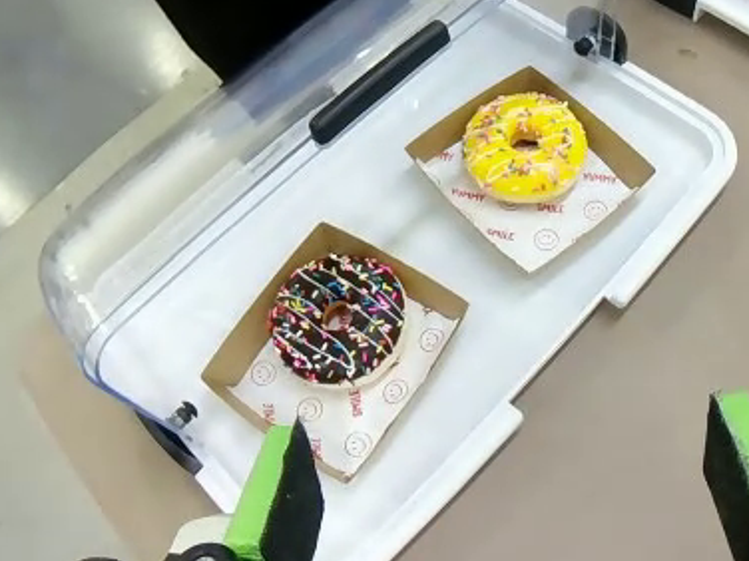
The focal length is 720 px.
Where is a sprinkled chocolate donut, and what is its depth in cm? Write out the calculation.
Location: (335, 319)
Edges: (330, 382), (341, 255)
Size in the image = √((341 − 330)² + (382 − 255)²) = 127 px
Real size ≈ 8.7 cm
Distance = focal length × real size / size in the image = 720 × 8.7 / 127 = 49.3 cm
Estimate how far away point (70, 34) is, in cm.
198.5
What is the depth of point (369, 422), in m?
0.451
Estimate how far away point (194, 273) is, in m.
0.525
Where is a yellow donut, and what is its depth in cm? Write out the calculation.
Location: (526, 144)
Edges: (465, 147), (586, 147)
Size in the image = 586 − 465 = 121 px
Real size ≈ 9.1 cm
Distance = focal length × real size / size in the image = 720 × 9.1 / 121 = 54.1 cm
